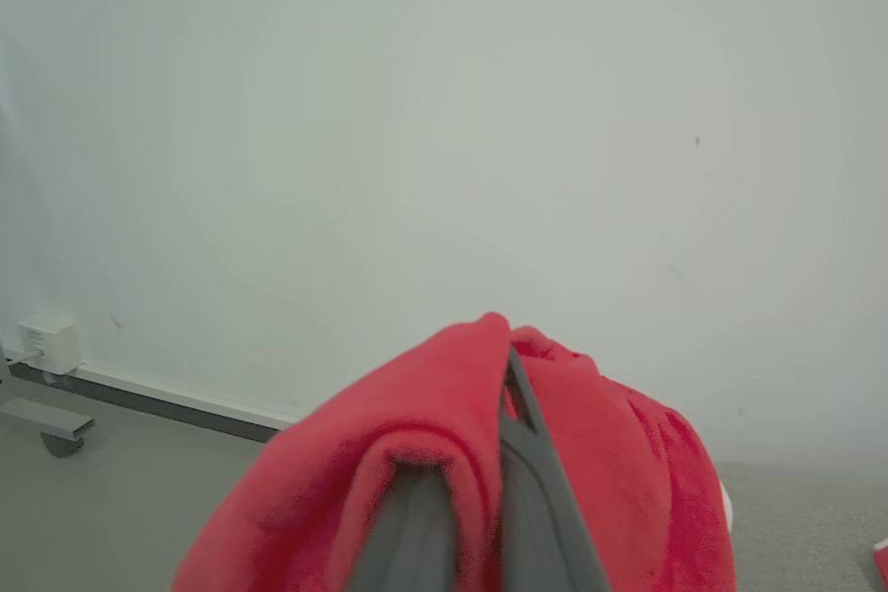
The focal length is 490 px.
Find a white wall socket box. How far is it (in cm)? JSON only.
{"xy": [49, 339], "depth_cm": 85.2}
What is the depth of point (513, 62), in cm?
57.0
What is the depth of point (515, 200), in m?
0.631
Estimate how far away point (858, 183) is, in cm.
53.7
